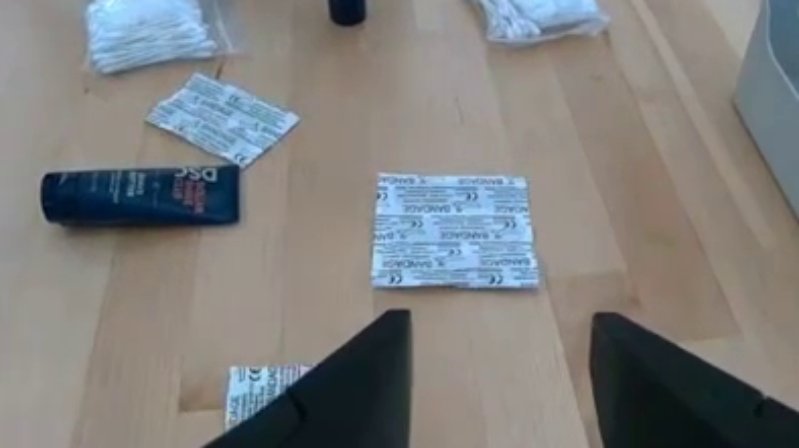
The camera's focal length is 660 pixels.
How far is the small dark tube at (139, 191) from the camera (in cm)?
38.4
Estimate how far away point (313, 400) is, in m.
0.073
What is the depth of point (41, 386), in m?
0.312
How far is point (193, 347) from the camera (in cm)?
32.7
